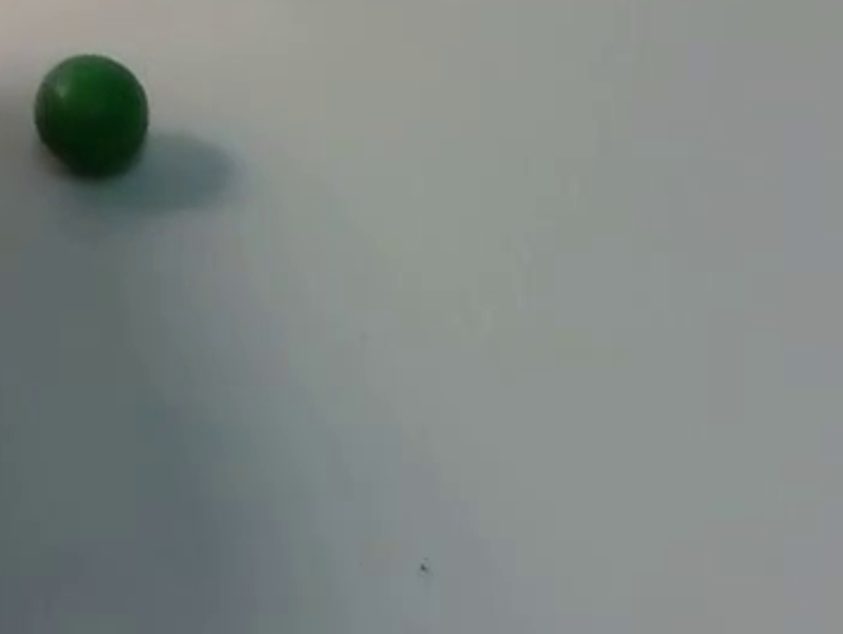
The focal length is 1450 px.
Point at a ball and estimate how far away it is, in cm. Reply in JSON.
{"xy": [91, 113], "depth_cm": 53.6}
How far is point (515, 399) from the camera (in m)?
0.497
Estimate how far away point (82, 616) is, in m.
0.443
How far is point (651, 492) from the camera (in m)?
0.474
